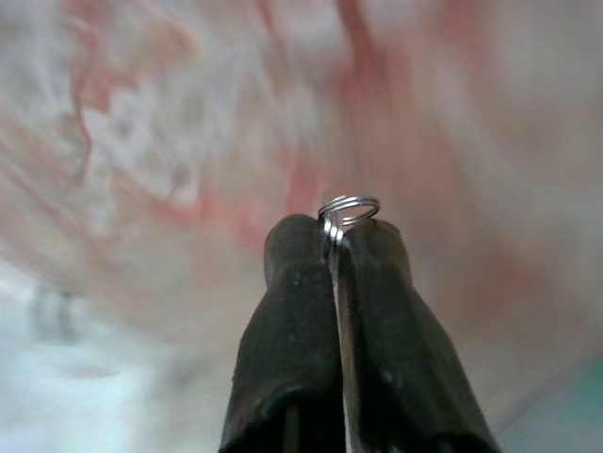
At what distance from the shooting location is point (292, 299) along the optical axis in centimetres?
6.5

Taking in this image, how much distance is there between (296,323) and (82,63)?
0.697 ft

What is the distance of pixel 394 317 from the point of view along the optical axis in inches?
2.39

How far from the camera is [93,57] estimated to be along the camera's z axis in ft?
0.66

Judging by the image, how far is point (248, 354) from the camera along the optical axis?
60mm

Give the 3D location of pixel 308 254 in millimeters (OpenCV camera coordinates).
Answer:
(1, 6, 79)

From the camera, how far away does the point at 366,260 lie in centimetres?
7.4

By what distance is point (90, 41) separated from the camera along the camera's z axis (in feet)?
0.64

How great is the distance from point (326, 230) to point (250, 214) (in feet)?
0.47

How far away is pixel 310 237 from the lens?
8.6cm

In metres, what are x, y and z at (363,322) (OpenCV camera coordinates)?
(0.009, 0.015, 0.061)

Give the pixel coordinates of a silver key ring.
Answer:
(349, 209)

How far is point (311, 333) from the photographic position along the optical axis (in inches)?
2.32

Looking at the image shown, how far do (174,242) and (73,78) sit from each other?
109mm
